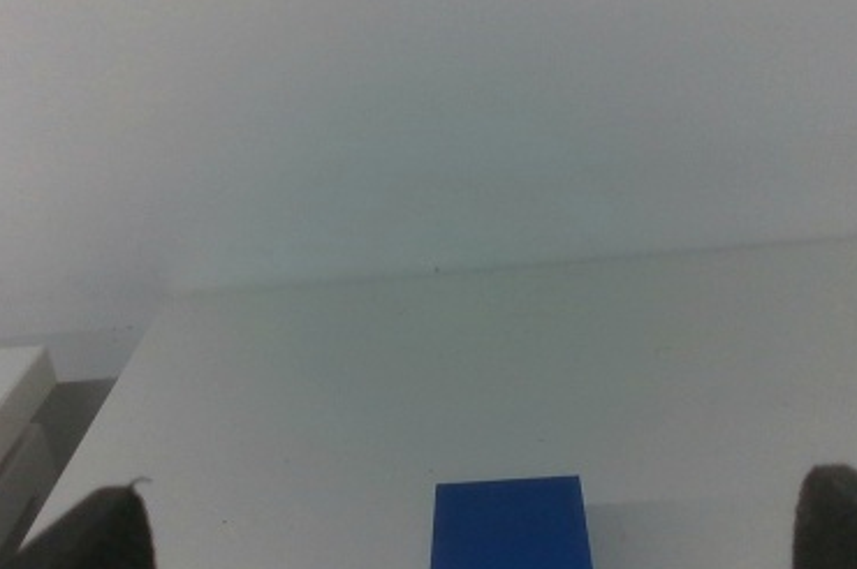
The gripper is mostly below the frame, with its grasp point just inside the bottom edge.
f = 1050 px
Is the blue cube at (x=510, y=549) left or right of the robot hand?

Right

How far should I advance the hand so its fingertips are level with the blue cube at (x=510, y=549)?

16.8 centimeters

